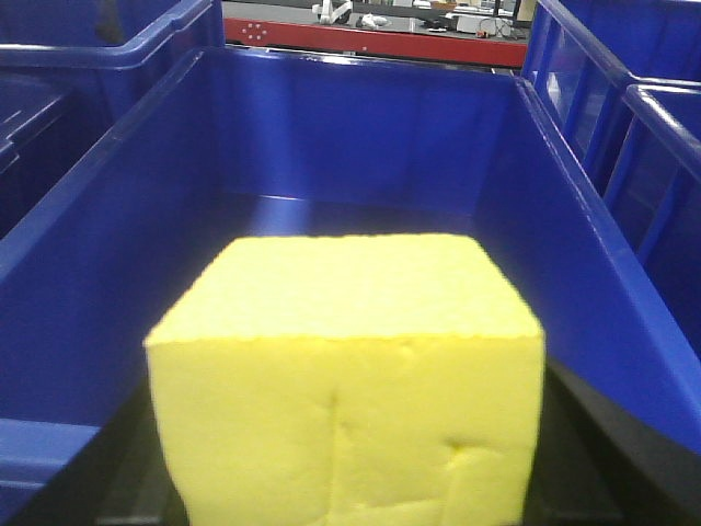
Say the depth of the point at (x=205, y=163). (Unit: meters) ~0.575 m
How far is the point at (x=142, y=191) from where the picture was taken? (Unit: meters) ~0.421 m
In this picture, how far from the camera is the point at (x=653, y=172)? (Unit: meters) ~0.508 m
what's the gap in depth from the point at (x=390, y=493) to the point at (x=338, y=185)
(Unit: meters) ~0.555 m
Camera distance of the point at (x=617, y=387)? (Unit: meters) ~0.290 m
Say whether the point at (x=446, y=285) is located less than 0.046 m from the camera that shot this. Answer yes or no. No
Distance of the point at (x=390, y=493) relative to the point at (x=446, y=285)? (Unit: meters) ~0.032 m
